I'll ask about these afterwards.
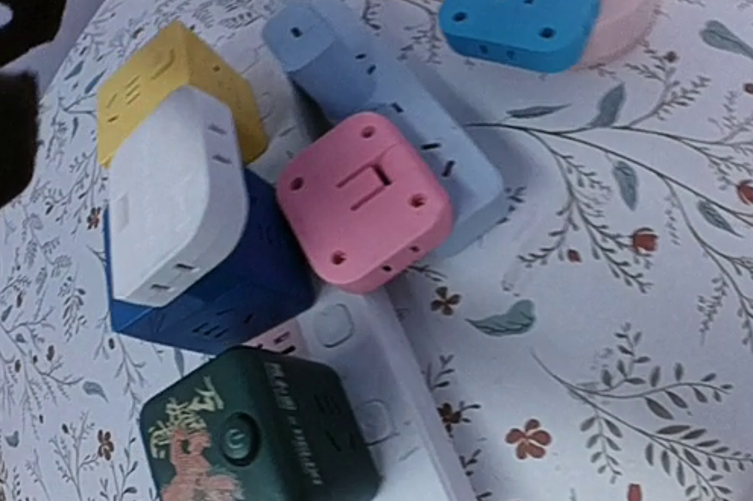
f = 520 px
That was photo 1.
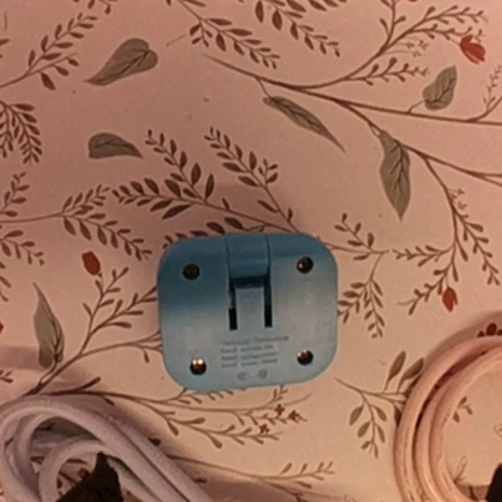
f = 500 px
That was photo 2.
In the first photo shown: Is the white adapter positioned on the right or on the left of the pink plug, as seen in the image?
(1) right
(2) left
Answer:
(2)
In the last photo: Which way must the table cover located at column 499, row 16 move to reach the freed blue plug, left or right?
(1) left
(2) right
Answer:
(1)
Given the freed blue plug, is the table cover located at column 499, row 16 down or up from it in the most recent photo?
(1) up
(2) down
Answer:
(1)
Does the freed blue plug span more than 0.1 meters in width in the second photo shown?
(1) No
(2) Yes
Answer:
(1)
